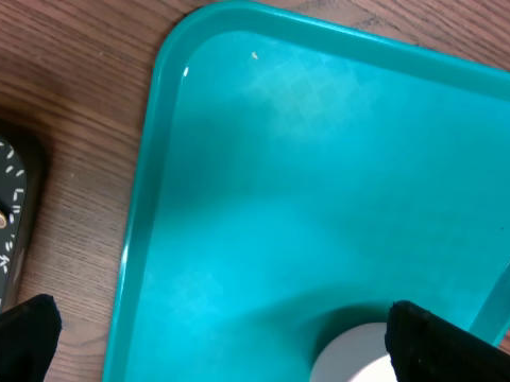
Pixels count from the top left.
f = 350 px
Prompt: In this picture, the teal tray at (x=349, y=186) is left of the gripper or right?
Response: Right

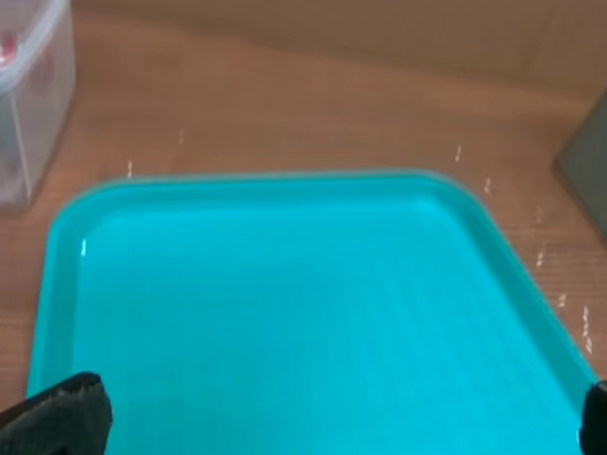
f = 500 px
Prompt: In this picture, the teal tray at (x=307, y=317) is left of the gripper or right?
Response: Left

